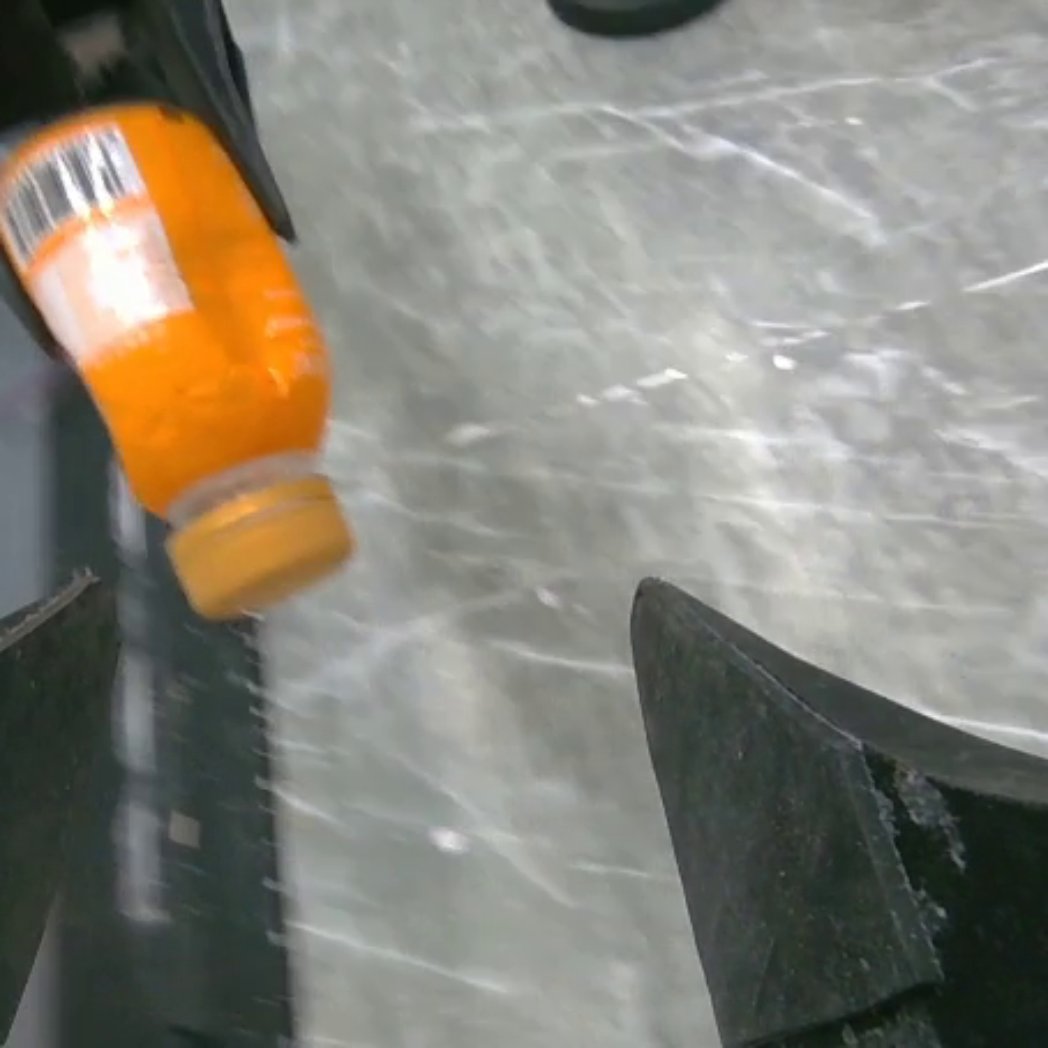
1. Looking from the bottom of the picture upward, is the stubby orange plastic bottle at x=144, y=250 seen earlier than the cap at x=278, y=539?
No
2. If the cap at x=278, y=539 and the stubby orange plastic bottle at x=144, y=250 were moved into a crowded drawer, which would need the smaller clear patch, the stubby orange plastic bottle at x=144, y=250 or the cap at x=278, y=539?
The cap
3. The stubby orange plastic bottle at x=144, y=250 never gets reached by a sideways scan starting at the image centre if the scan goes which way, right or left?
Right
4. Would a photo of the stubby orange plastic bottle at x=144, y=250 taken from the same distance as one of the cap at x=278, y=539 show it larger?
Yes
